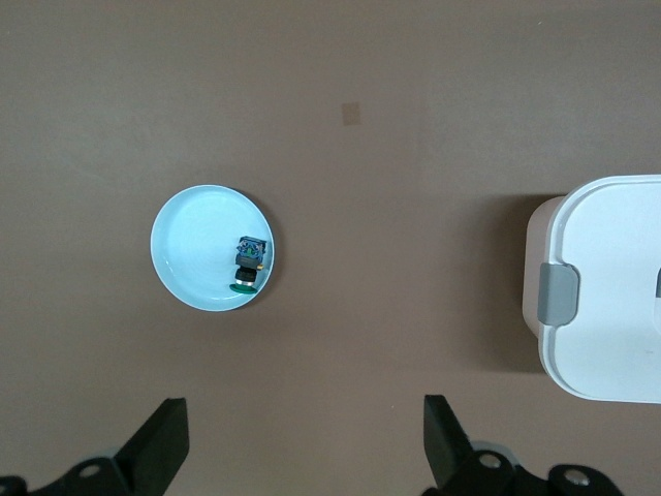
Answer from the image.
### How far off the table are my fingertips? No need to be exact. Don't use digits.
Forty-two centimetres

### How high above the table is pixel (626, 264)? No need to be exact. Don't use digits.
Fifteen centimetres

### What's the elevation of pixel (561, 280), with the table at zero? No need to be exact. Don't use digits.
Fifteen centimetres

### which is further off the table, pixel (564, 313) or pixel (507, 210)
Pixel (564, 313)

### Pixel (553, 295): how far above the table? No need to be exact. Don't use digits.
Fifteen centimetres

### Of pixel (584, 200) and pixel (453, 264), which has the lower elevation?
Pixel (453, 264)

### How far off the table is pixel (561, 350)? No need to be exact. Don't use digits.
Fifteen centimetres

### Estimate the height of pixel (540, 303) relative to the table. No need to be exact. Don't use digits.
Fourteen centimetres

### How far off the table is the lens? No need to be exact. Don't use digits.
Fifty-seven centimetres

